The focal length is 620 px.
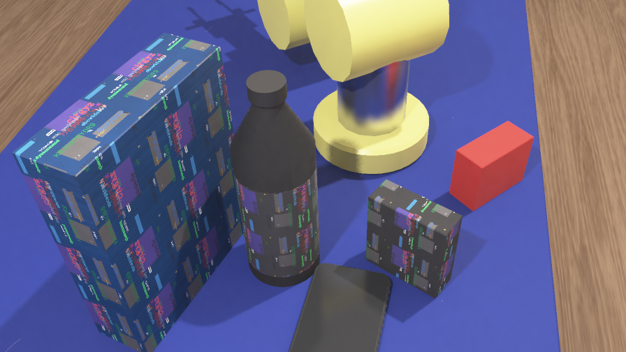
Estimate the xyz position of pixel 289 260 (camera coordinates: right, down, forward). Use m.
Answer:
(-0.021, 0.076, 0.551)

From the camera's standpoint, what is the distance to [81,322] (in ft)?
1.82

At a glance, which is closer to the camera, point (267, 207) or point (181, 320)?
point (267, 207)

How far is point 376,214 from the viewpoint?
0.54 meters

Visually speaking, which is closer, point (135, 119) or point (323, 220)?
point (135, 119)

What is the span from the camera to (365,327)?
20.92 inches

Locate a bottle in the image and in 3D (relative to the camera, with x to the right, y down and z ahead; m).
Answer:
(277, 185), at (-0.028, 0.007, 0.486)

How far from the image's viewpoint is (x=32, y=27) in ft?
7.45

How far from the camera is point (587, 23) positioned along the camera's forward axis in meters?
2.16

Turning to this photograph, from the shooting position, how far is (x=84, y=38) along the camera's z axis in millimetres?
2201

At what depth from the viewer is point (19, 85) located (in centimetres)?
199.9

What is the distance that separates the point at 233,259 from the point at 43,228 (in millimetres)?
207

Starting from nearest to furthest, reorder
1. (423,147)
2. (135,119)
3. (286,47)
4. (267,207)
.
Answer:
(135,119), (267,207), (423,147), (286,47)

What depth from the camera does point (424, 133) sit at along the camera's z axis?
0.68m

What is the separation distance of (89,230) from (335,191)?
0.30m

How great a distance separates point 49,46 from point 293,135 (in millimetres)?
1968

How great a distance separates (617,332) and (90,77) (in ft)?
3.67

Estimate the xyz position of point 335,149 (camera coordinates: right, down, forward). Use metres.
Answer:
(0.024, -0.029, 0.675)

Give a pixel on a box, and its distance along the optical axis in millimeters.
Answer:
[490,165], 602 millimeters
